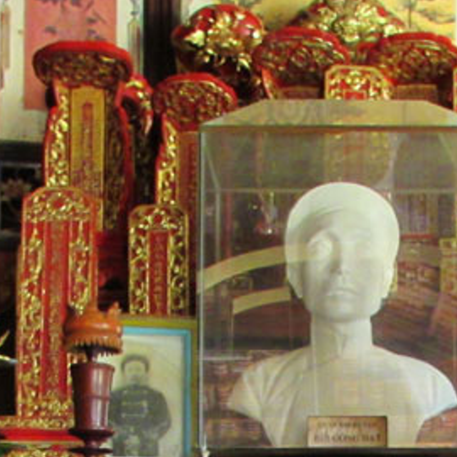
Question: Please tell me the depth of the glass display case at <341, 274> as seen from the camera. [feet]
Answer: 8.9

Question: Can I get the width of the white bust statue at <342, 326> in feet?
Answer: 1.2

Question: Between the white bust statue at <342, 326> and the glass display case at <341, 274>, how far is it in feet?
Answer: 0.3

